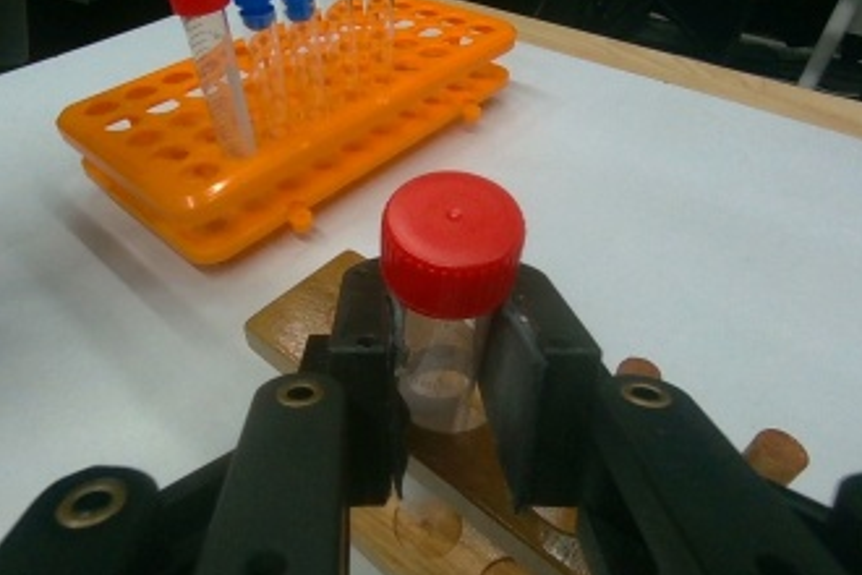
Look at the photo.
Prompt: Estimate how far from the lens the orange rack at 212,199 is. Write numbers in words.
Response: nine inches

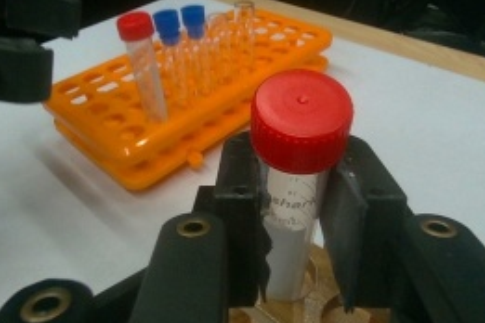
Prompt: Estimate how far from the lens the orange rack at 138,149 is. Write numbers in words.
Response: ten inches

